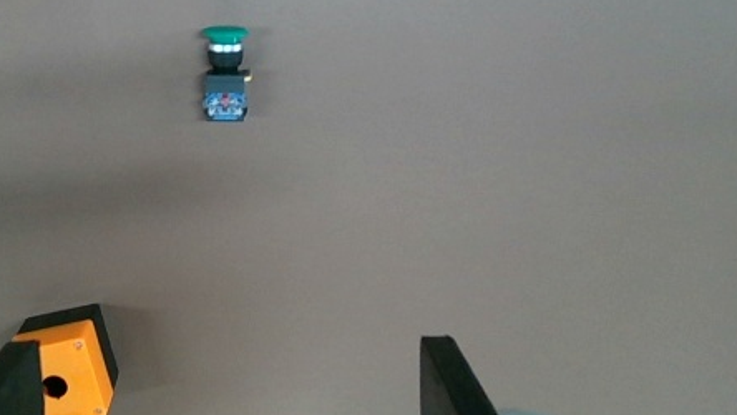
If the orange cube at (70, 371) were spun around to face directly toward the green-capped button at (224, 72), which side of the picture would it be facing, left or right?
Right.
Scanning the image from right to left, is the green-capped button at (224, 72) passed before the orange cube at (70, 371)?
Yes.
